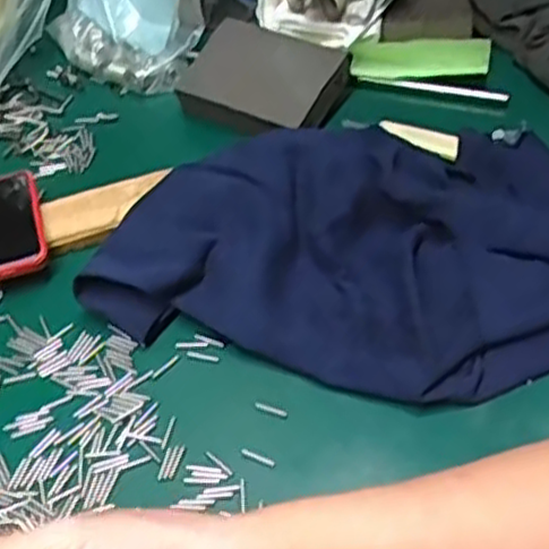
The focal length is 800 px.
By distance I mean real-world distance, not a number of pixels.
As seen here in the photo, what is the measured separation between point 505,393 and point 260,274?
13.8cm

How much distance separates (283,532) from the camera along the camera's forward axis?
292 mm

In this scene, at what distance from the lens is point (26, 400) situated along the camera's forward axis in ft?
1.364

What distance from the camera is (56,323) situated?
1.466 ft

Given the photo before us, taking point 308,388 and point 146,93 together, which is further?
point 146,93

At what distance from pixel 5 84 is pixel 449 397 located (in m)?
0.398

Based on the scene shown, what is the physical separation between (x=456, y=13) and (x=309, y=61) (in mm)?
134

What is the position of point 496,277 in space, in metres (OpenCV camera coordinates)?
(0.115, 0.002, 0.415)

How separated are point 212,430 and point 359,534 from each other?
0.388 feet

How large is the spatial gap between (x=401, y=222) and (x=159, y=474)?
0.187m

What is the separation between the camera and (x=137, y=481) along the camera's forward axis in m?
0.379

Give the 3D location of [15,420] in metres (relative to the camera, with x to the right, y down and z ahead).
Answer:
(-0.132, 0.074, 0.407)

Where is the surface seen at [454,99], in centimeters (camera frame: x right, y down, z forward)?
(12.2, -11.8, 53.8)

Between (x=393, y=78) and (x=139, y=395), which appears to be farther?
(x=393, y=78)

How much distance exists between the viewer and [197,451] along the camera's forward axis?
390 millimetres

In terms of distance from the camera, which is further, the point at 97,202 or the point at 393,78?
the point at 393,78

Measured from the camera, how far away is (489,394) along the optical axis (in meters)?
0.396

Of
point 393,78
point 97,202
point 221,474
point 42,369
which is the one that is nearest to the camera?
point 221,474

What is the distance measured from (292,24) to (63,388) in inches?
12.16

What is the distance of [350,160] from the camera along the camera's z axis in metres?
0.466

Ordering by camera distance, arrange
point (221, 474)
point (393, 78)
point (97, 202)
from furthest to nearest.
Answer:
point (393, 78)
point (97, 202)
point (221, 474)

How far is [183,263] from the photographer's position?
429mm

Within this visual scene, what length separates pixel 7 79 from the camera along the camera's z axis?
1.918 feet
